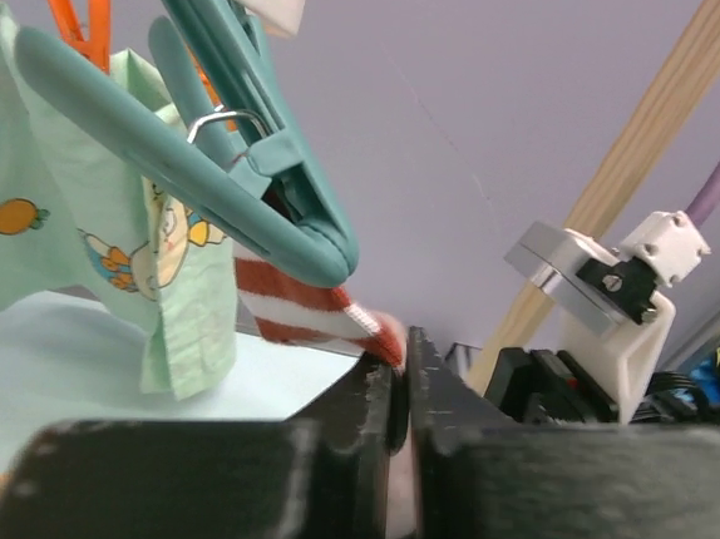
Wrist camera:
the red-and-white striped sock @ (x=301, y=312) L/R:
Left
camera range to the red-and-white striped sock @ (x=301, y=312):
12 cm
